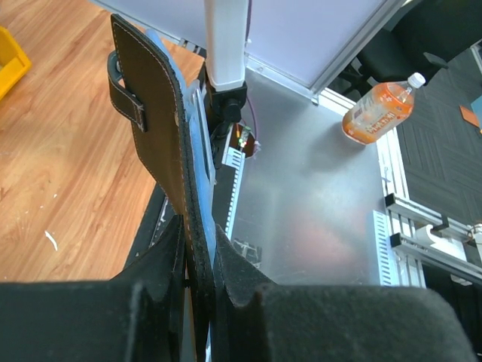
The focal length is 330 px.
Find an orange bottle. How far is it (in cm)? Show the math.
Position in the image: (382, 108)
Edge pixels: (371, 89), (398, 124)
Apparent span = √((398 - 371)² + (124 - 89)²) = 44 px
Physical span ≈ 10.5 cm
Distance from the camera = focal length · physical span / apparent span = 330 · 10.5 / 44 = 78.8 cm
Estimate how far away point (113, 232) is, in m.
0.504
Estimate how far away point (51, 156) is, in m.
0.527
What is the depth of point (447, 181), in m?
2.557
